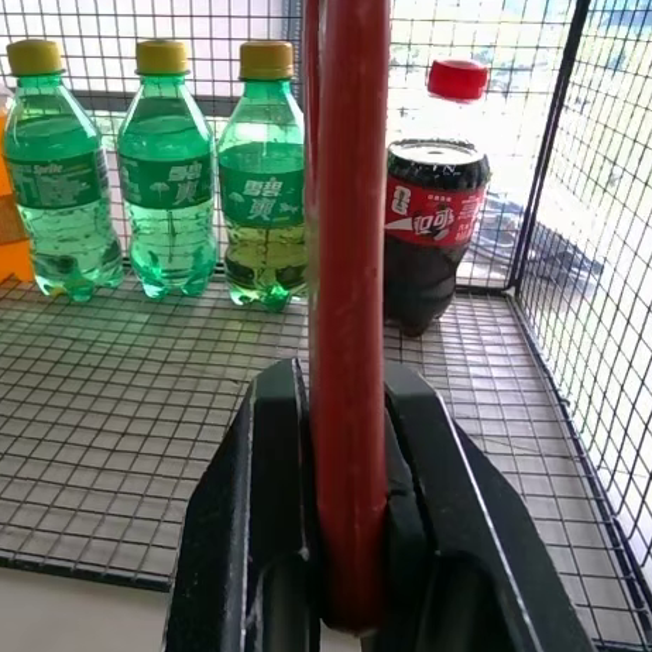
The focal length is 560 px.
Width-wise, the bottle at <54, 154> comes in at 6 centimeters.
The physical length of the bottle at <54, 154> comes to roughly 16 centimeters.
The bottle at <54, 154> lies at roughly 34 centimeters from the camera.
